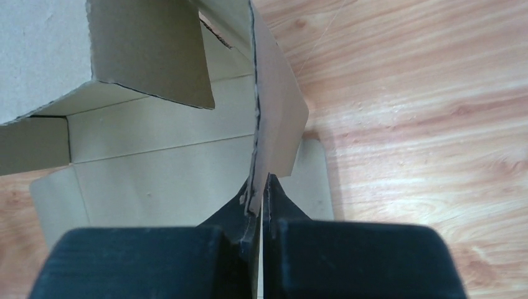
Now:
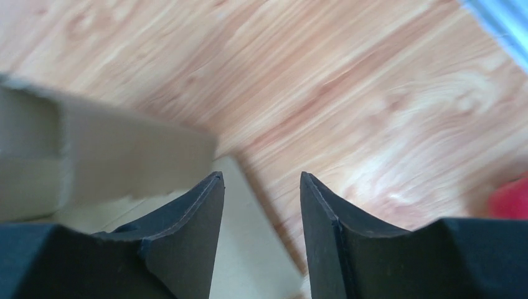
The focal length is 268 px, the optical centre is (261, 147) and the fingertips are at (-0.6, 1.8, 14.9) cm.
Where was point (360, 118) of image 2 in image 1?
[486, 159]
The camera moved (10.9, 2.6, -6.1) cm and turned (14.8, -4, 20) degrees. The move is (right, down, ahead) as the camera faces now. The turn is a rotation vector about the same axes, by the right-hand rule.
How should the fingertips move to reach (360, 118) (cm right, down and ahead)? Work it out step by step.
In image 1: (486, 159)
Lens distortion: small
Without the rotation = (486, 159) rotated by (-14.8, 4, -20) degrees = (523, 143)
Parallax in x = 523 − 360 = 163 px
Pixels from centre = 523 − 261 = 262 px
Depth = (focal length × move right − pixels from centre × move ahead) / parallax = (268 × 10.9 − 262 × (-6.1)) / 163 = (2921.2 − (-1598.2)) / 163 = 4519.4 / 163 = 27.7 cm
Right of the camera = (x − centre x) × depth / focal length = (360 − 261) × 27.7 / 268 = 10.2 cm
Down from the camera = (y − centre y) × depth / focal length = (118 − 147) × 27.7 / 268 = -3.0 cm
Offset = (right, down, depth) − fingertips = (10.2, -3.0, 27.7) − (-0.6, 1.8, 14.9) = (10.8, -4.8, 12.8) cm
Between the fingers? no
